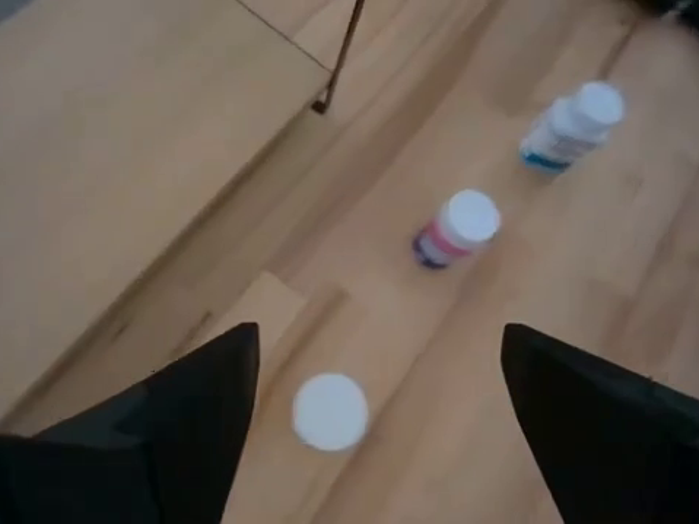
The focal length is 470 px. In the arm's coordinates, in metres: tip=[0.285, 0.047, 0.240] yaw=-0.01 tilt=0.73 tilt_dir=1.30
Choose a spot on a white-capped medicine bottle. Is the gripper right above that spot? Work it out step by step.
White-capped medicine bottle: at (456, 234)
Spot straight below the gripper: (292, 402)
Gap right in the image ~ 0.106 m
Gap up in the image ~ 0.111 m
Image right, in the arm's axes = (cos(yaw), sin(yaw)) = (cos(-0.01), sin(-0.01)) = (1.000, -0.010)
Image up, in the arm's axes = (-sin(yaw), cos(yaw)) = (0.010, 1.000)
Move = gap right * image right + gap up * image up = 0.106 * (1.000, -0.010) + 0.111 * (0.010, 1.000) = (0.107, 0.110) m
New position = tip + move = (0.285, 0.047) + (0.107, 0.110) = (0.392, 0.157) m
Length of the move = sqrt(0.107**2 + 0.110**2) = 0.153 m
Lined up (within 0.02 m)? 0.153 >= 0.02, so no
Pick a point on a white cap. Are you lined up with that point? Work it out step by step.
White cap: at (330, 405)
Spot straight below the gripper: (292, 402)
Gap right in the image ~ 0.023 m
Gap up in the image ~ -0.002 m
Image right, in the arm's axes = (cos(yaw), sin(yaw)) = (cos(-0.01), sin(-0.01)) = (1.000, -0.010)
Image up, in the arm's axes = (-sin(yaw), cos(yaw)) = (0.010, 1.000)
Move = gap right * image right + gap up * image up = 0.023 * (1.000, -0.010) + (-0.002) * (0.010, 1.000) = (0.023, -0.002) m
New position = tip + move = (0.285, 0.047) + (0.023, -0.002) = (0.308, 0.045) m
Length of the move = sqrt(0.023**2 + (-0.002)**2) = 0.023 m
Lined up (within 0.02 m)? 0.023 >= 0.02, so no
